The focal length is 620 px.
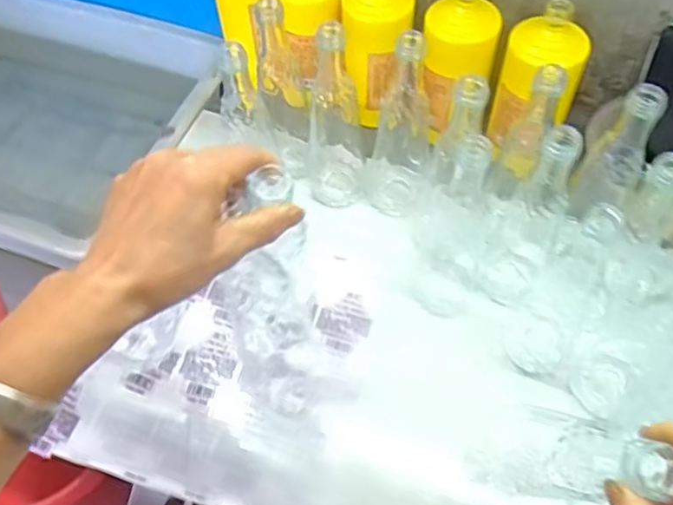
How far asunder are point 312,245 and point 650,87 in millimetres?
351

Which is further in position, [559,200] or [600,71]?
[600,71]

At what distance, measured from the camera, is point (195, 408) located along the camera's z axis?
581mm

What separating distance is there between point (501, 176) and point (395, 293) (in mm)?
158

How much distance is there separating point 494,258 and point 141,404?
369 mm

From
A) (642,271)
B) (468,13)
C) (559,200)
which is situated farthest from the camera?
(468,13)

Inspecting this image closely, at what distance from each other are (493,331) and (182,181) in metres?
0.399

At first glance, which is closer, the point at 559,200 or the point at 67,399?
the point at 559,200

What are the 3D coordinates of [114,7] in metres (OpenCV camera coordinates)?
(-0.365, -0.402, 1.022)

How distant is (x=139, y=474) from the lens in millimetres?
554

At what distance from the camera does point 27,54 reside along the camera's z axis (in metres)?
1.063

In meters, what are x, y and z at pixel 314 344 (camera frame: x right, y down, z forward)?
(-0.022, 0.090, 0.609)

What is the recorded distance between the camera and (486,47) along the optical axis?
65.9 cm

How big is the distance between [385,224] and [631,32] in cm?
32.3

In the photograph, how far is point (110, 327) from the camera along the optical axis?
29.5 centimetres

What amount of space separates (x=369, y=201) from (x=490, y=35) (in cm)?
21.9

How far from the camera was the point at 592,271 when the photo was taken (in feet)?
1.929

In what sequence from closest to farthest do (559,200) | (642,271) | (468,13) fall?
(559,200)
(642,271)
(468,13)

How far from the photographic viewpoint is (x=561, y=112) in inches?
26.14

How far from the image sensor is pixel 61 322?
283mm

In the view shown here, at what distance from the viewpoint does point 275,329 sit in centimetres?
61.7

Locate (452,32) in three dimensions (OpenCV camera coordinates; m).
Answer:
(0.120, -0.229, 0.649)

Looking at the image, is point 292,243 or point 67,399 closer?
point 67,399
